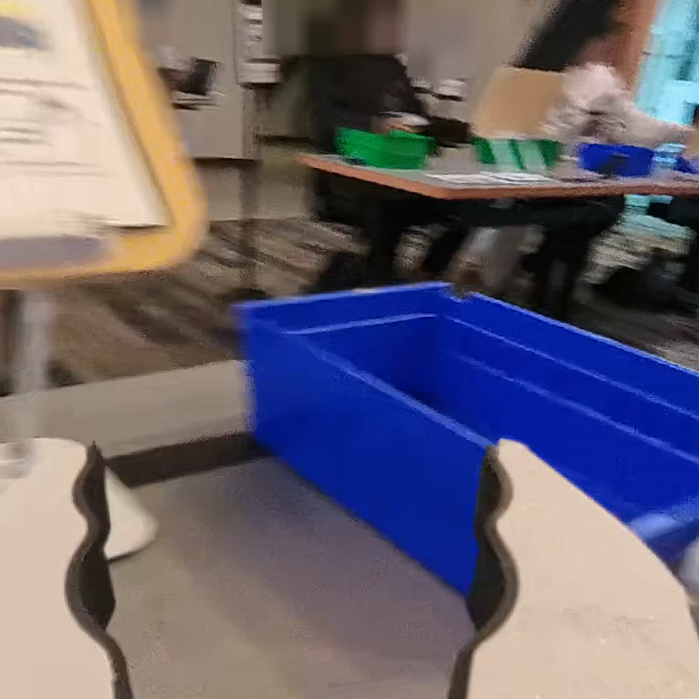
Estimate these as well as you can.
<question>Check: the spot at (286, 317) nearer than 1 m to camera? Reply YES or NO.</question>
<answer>YES</answer>
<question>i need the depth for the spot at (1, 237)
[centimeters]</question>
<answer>33 cm</answer>
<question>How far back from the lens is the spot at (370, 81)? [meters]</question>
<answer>3.19 m</answer>
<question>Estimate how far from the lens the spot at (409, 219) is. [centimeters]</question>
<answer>278 cm</answer>
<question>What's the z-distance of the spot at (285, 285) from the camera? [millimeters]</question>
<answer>3944 mm</answer>
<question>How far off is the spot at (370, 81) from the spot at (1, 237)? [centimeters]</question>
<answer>303 cm</answer>
